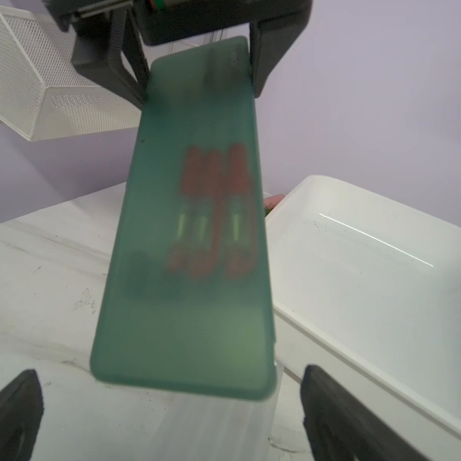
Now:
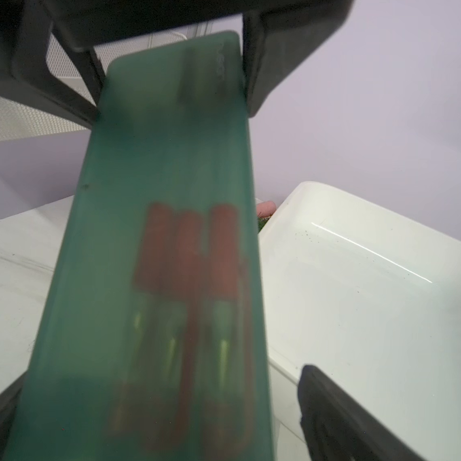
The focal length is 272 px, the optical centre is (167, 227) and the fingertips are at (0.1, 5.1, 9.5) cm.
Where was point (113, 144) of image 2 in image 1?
[158, 115]
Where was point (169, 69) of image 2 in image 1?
[197, 64]
